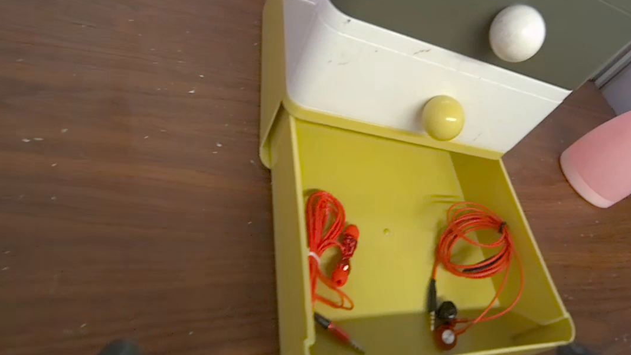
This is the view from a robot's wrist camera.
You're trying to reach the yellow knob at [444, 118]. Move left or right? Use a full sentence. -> Relative to the end effector, the yellow knob at [444, 118] falls on the right.
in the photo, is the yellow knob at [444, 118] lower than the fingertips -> No.
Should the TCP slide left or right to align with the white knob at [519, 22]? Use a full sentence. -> For alignment with the white knob at [519, 22], the direction of travel is right.
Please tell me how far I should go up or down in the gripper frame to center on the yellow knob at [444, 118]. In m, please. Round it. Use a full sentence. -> For the arm to point straight at the yellow knob at [444, 118], its up/down shift in the gripper's own frame is 0.03 m down.
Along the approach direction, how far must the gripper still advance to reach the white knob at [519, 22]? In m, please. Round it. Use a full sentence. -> The approach-axis offset between the TCP and the white knob at [519, 22] is 0.15 m.
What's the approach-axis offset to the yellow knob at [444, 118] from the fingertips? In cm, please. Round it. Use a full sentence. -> The remaining forward travel before the fingers are even with the yellow knob at [444, 118] is 18 cm.
